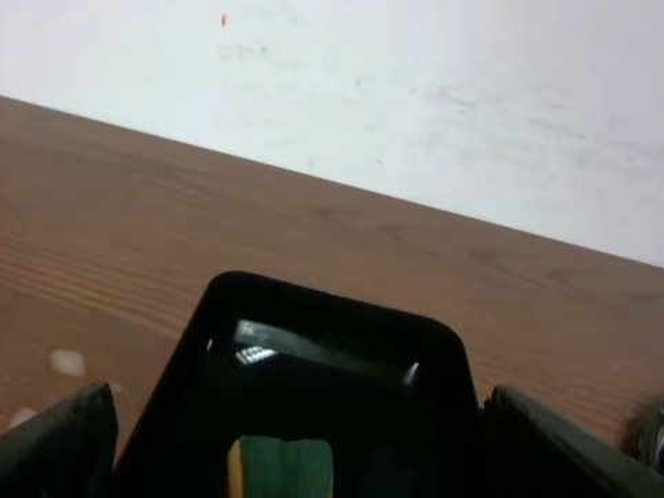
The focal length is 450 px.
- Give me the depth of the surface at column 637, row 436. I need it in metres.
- Roughly 0.37 m.
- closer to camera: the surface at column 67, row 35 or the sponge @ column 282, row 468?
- Closer: the sponge @ column 282, row 468
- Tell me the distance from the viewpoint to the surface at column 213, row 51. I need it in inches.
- The surface at column 213, row 51 sits about 22 in away.
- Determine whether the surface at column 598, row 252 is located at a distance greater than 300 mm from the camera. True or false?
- true
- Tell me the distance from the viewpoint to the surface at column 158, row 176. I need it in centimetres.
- 52 cm from the camera.
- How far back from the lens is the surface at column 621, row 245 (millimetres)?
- It's about 661 mm away.
